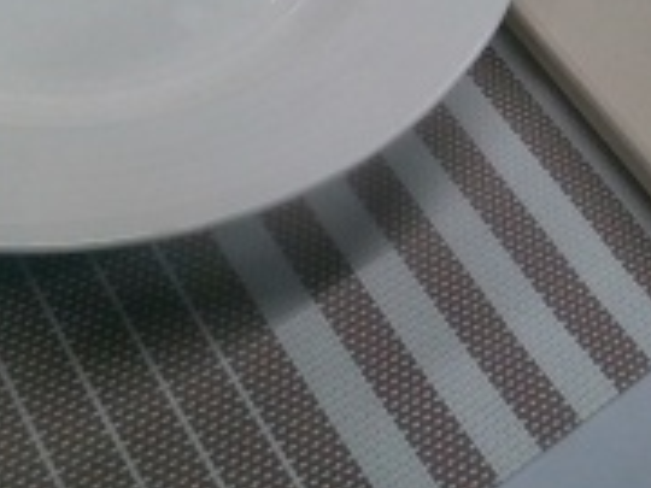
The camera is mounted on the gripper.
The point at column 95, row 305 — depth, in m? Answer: Approximately 0.159 meters.
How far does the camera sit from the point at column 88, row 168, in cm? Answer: It's 14.1 centimeters away.
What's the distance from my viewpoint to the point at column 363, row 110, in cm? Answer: It's 15.2 centimeters away.
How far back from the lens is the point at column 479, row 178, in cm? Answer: I'd estimate 18.7 centimeters.
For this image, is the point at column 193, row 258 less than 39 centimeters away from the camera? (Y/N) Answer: Y
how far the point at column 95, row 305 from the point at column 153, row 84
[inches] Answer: Close to 2.1 inches.
